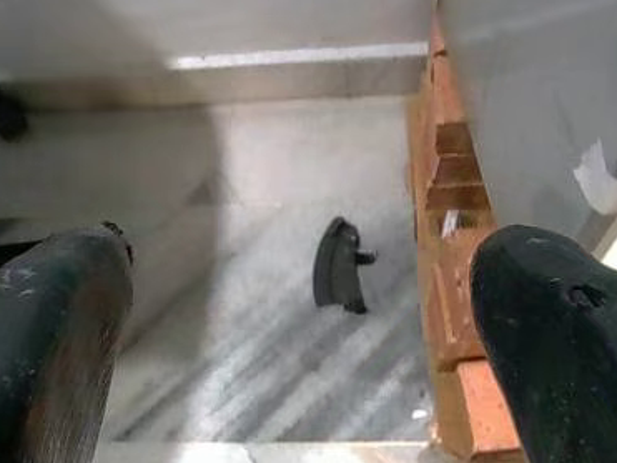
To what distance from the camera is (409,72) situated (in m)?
0.93

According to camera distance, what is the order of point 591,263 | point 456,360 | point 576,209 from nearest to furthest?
1. point 591,263
2. point 576,209
3. point 456,360

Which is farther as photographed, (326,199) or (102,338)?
(326,199)

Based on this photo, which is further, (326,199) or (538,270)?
(326,199)

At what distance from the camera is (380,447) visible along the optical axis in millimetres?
771

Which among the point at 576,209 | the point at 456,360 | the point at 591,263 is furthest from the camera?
the point at 456,360

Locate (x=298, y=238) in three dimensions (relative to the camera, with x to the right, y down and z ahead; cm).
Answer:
(-1.5, 1.0, 89.5)

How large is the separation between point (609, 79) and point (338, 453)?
0.55 metres

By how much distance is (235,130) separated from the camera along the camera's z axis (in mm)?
970

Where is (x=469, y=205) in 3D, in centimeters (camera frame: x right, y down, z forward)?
(19.7, -3.2, 84.8)

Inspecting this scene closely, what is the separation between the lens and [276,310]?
85.6 centimetres

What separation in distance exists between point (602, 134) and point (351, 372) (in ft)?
1.66

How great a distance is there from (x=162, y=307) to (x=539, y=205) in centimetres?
52.9

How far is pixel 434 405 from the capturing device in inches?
30.93

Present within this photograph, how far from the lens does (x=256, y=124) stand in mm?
972

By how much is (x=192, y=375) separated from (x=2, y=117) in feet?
1.60

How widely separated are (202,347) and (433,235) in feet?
1.04

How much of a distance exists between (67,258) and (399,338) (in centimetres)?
77.2

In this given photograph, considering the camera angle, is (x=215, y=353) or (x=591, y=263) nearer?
(x=591, y=263)

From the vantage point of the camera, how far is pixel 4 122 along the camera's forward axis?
0.97m

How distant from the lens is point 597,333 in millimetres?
71

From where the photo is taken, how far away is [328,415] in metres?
0.79

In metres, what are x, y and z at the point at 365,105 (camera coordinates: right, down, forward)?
(0.079, -0.179, 0.971)
